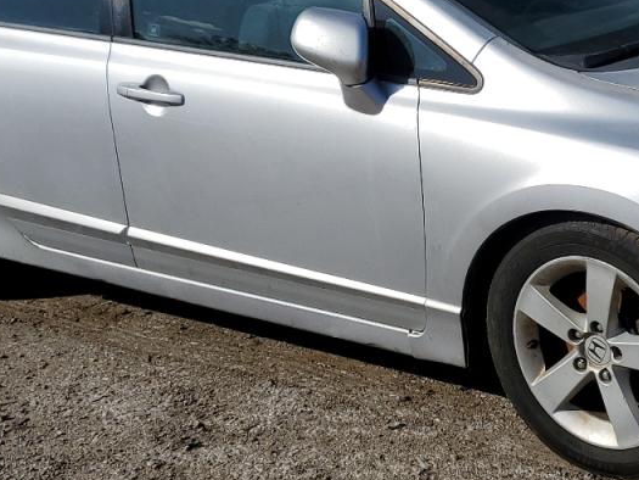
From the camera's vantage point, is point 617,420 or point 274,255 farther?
point 274,255

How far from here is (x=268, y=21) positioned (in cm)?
385

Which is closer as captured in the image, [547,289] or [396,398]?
[547,289]

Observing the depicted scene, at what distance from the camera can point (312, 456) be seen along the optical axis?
369 centimetres

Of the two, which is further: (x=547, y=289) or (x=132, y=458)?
(x=132, y=458)

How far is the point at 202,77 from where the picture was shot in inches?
155

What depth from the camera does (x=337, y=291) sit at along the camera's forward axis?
148 inches

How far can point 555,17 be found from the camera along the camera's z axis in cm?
365

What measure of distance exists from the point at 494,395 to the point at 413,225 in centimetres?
67

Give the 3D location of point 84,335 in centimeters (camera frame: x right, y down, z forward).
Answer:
(-80, 32, 476)

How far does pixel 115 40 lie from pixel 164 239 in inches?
25.3

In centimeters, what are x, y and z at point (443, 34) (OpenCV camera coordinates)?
(32, -54, 346)

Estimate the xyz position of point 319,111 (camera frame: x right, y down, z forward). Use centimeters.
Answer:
(0, -35, 363)

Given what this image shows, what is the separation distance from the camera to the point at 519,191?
320cm

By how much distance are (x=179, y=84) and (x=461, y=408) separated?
4.12ft

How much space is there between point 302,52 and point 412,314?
2.50ft

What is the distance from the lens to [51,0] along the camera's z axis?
450 cm

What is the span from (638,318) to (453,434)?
765 millimetres

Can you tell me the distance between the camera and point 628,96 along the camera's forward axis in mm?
3168

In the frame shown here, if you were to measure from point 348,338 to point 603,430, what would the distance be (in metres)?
0.87

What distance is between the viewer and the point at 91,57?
4261mm
